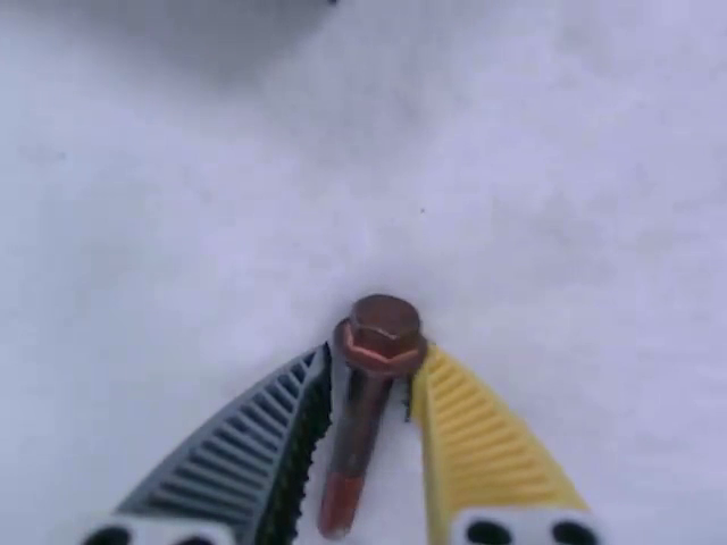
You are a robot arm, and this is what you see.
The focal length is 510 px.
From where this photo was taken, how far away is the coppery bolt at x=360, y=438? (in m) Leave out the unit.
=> 0.121
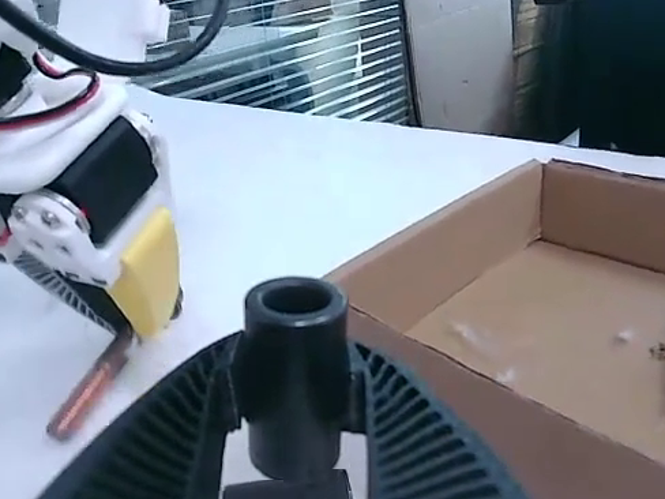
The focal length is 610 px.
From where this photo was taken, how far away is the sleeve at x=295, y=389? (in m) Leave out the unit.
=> 0.111
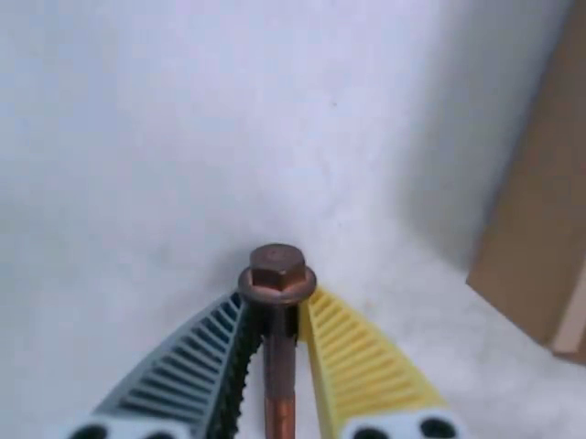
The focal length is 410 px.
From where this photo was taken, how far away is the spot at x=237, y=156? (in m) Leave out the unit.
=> 0.125
